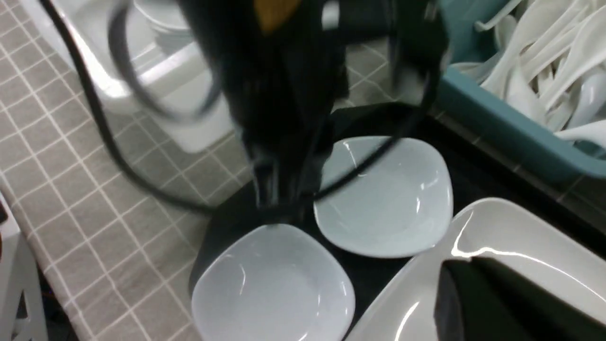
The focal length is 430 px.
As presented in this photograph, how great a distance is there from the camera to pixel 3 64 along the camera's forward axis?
585 millimetres

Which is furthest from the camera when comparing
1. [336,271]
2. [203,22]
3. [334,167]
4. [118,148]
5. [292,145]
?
[118,148]

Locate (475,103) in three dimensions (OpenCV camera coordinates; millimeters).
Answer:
(142, -65, 374)

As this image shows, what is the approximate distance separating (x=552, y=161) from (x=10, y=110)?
0.610 m

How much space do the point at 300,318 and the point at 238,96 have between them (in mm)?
234

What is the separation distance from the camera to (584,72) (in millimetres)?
411

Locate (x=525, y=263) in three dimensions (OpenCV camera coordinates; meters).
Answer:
(0.186, 0.074, 0.376)

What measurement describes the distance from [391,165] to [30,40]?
1.756 feet

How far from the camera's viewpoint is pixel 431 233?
0.378m

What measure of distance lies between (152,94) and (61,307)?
23.5cm

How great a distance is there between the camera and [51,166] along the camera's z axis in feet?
1.617

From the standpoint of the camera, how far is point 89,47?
1.225 feet

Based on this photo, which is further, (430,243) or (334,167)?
(334,167)

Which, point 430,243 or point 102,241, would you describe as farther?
point 102,241

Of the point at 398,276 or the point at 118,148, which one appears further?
the point at 118,148

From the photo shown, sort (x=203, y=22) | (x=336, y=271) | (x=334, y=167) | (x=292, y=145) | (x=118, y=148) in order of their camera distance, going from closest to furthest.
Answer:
(x=203, y=22) → (x=292, y=145) → (x=336, y=271) → (x=334, y=167) → (x=118, y=148)

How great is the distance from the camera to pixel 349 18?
0.683ft

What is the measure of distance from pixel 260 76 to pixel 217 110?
265 millimetres

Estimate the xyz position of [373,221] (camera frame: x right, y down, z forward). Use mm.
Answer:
(58, 41, 405)

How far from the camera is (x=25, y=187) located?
0.483m

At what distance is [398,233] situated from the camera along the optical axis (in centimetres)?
39.3

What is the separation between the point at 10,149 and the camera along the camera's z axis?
20.10 inches

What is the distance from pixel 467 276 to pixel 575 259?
13.29 inches
